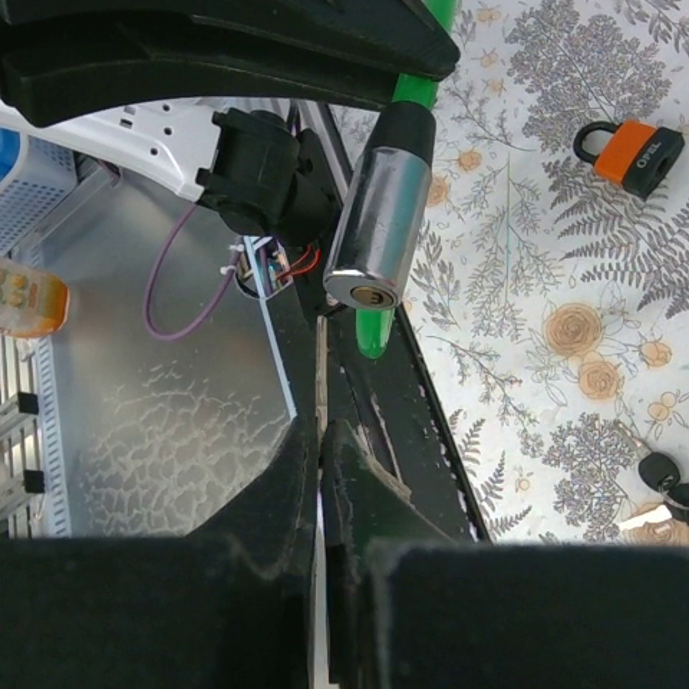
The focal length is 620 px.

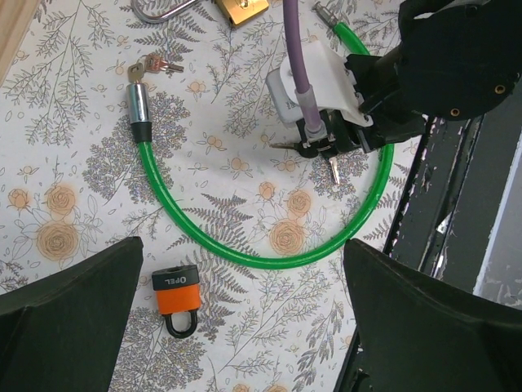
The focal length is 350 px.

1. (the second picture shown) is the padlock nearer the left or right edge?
Left.
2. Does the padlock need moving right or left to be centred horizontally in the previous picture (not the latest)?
Left.
